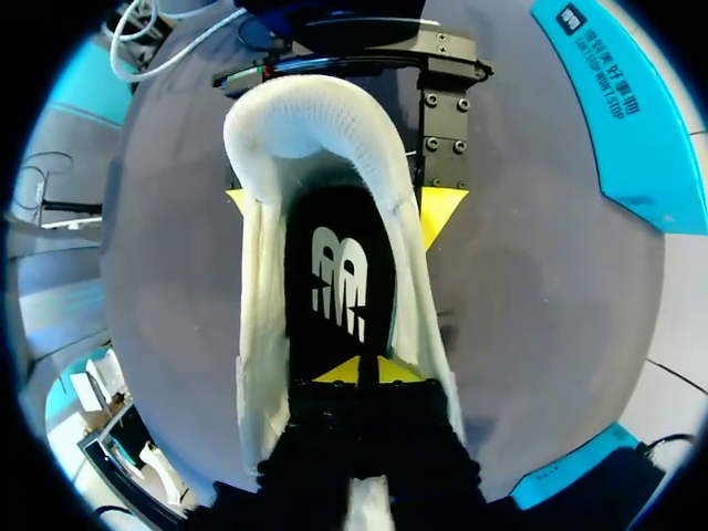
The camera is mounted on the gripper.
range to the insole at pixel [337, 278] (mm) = 116
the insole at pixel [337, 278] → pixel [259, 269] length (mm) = 45
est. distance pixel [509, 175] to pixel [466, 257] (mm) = 79
